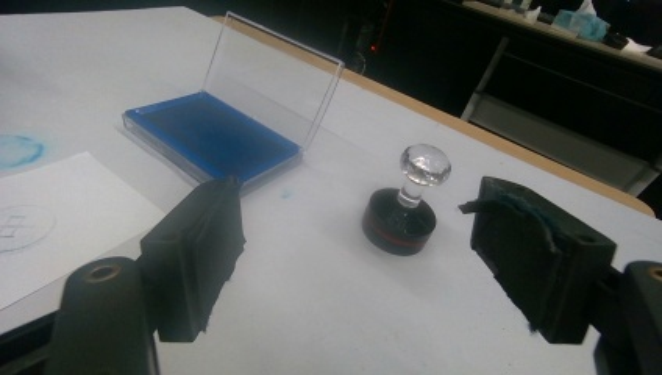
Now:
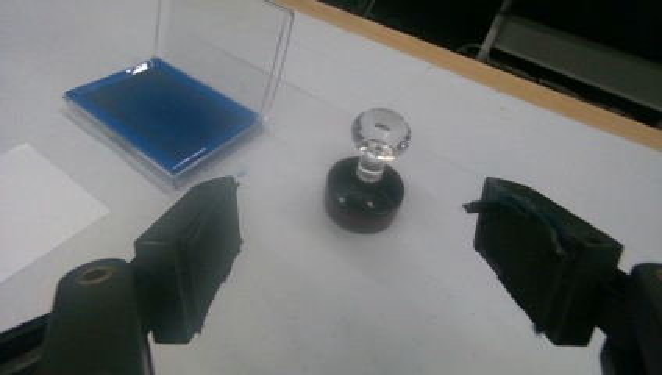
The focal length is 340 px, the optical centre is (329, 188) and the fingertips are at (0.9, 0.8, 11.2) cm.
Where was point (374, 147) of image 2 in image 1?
[418, 175]
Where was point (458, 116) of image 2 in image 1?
[465, 166]
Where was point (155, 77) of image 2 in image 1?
[205, 106]
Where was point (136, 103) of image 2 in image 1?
[189, 126]
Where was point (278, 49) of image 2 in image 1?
[327, 92]
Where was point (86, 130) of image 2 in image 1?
[140, 145]
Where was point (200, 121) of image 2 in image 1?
[247, 147]
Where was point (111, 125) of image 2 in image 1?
[167, 142]
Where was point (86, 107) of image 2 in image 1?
[143, 124]
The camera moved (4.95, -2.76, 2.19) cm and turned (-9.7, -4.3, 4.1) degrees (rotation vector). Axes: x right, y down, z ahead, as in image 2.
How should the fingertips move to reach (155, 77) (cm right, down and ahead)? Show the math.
Match in image 1: (205, 106)
Lens distortion: small
With the camera's turn undone = (205, 106) rotated by (9.7, 4.3, -4.1) degrees = (220, 54)
Disparity in x = 220 - 155 = 65 px
Pixels from centre = 220 - 329 = -109 px
Depth = (focal length × move right - pixels from centre × move ahead) / disparity = (340 × 4.95 - (-109) × 2.19) / 65 = (1683 - (-238.71)) / 65 = 1921.71 / 65 = 29.6 cm
Right of the camera ≈ -15.4 cm
Down from the camera ≈ -9.7 cm
Offset = (right, down, depth) - fingertips = (-15.4, -9.7, 29.6) - (0.9, 0.8, 11.2) = (-16.3, -10.5, 18.4) cm
Between the fingers? no
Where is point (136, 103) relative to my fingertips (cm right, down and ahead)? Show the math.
Match in image 1: (189, 126)
Lens distortion: small
With the camera's turn undone = (189, 126) rotated by (9.7, 4.3, -4.1) degrees = (207, 76)
Disparity in x = 207 - 136 = 71 px
Pixels from centre = 207 - 329 = -122 px
Depth = (focal length × move right - pixels from centre × move ahead) / disparity = (340 × 4.95 - (-122) × 2.19) / 71 = (1683 - (-267.18)) / 71 = 1950.18 / 71 = 27.5 cm
Right of the camera ≈ -15.8 cm
Down from the camera ≈ -6.9 cm
Offset = (right, down, depth) - fingertips = (-15.8, -6.9, 27.5) - (0.9, 0.8, 11.2) = (-16.7, -7.7, 16.3) cm
Between the fingers? no
